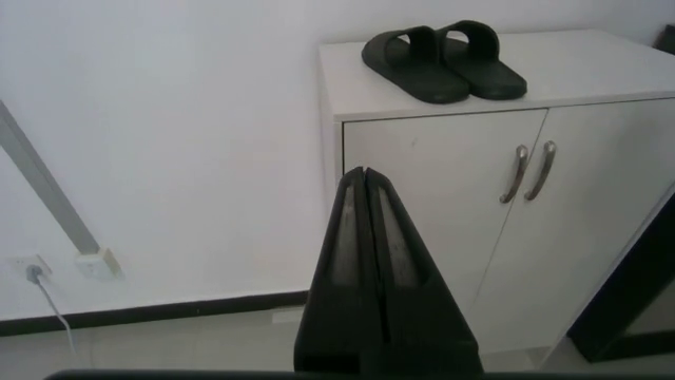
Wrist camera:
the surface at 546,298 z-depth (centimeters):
73
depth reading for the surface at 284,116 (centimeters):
72
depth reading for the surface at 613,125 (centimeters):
47
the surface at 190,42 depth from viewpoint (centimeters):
62
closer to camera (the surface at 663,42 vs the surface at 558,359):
surface at 663,42
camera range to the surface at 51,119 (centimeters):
66
